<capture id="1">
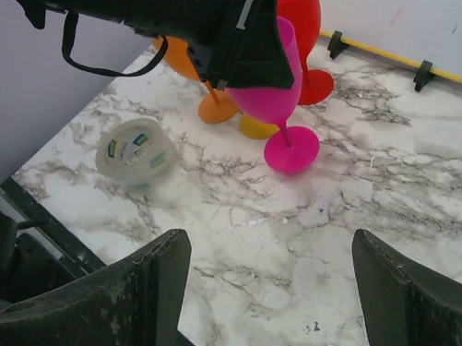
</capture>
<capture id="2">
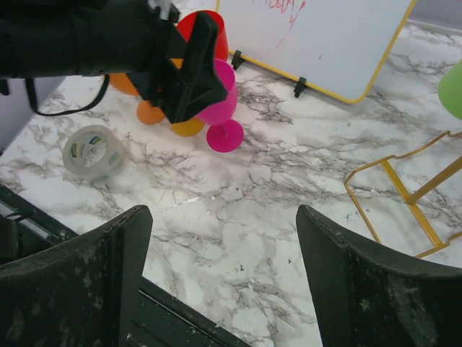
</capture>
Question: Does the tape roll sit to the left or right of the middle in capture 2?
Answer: left

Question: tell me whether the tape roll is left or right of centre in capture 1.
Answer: left

